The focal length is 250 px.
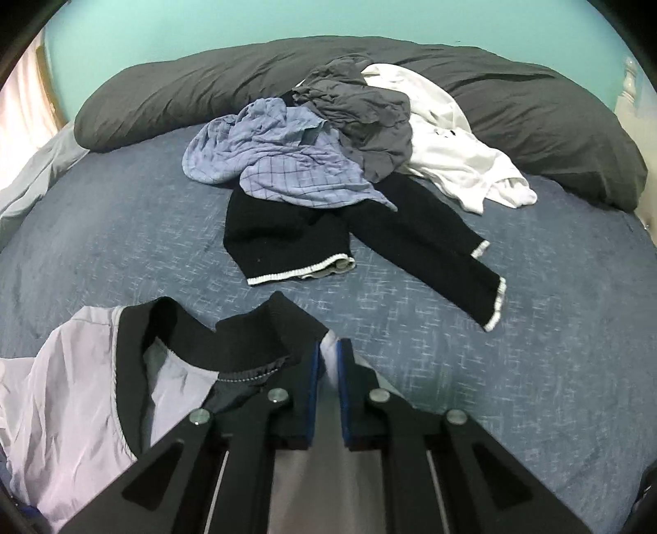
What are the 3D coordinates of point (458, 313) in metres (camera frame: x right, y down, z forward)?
(0.115, 0.027, 0.198)

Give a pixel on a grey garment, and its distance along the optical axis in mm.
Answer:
(370, 119), 295 mm

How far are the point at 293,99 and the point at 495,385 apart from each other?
1.351 feet

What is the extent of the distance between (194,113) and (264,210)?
1.343 ft

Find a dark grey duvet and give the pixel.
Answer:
[534,95]

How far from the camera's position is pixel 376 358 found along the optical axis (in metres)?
0.181

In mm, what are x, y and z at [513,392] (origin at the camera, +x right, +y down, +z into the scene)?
(155, 92, 153)

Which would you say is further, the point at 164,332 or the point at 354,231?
the point at 354,231

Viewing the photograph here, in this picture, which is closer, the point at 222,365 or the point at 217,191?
the point at 222,365

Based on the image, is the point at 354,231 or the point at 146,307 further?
the point at 354,231

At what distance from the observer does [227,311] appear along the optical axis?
206 mm

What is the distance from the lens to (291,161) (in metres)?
0.257

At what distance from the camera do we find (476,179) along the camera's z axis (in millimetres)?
297

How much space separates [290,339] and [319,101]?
30.1 centimetres

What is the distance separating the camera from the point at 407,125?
0.981ft

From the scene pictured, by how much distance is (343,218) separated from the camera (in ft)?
0.789

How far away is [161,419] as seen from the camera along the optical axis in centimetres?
13.2

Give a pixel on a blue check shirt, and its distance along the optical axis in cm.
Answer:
[288, 164], 25.7 cm

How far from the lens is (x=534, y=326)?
184 mm

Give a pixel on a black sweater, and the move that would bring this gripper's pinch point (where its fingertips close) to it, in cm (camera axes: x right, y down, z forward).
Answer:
(329,234), offset (0.1, -8.0, 10.2)

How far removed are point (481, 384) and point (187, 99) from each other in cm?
68.4

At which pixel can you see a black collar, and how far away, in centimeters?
(230, 341), 16.7 centimeters
